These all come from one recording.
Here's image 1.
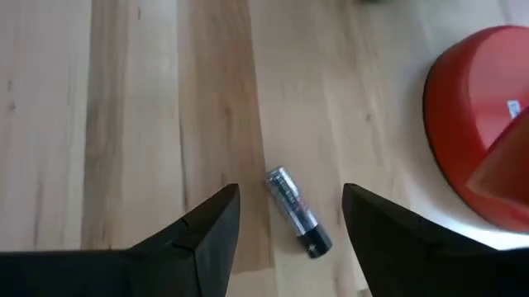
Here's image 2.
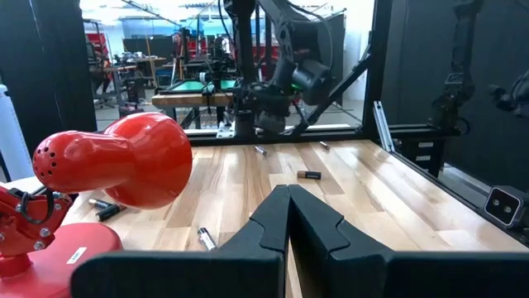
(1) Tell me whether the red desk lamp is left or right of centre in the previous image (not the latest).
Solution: right
